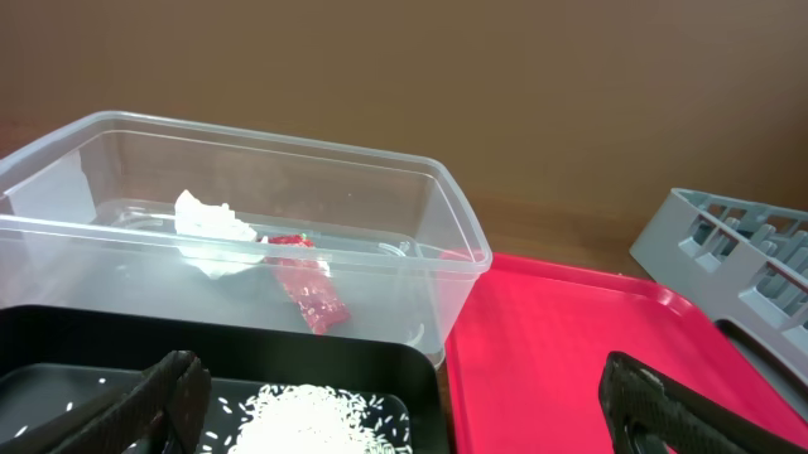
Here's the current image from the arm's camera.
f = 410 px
The side of the gripper that the red sachet at <301, 275> is on is the left.
Measured at the fingertips, my distance to the black tray at <68, 347> is 258 millimetres.
Along the gripper's pointing direction, the red sachet at <301, 275> lies ahead of the fingertips by 143 millimetres.
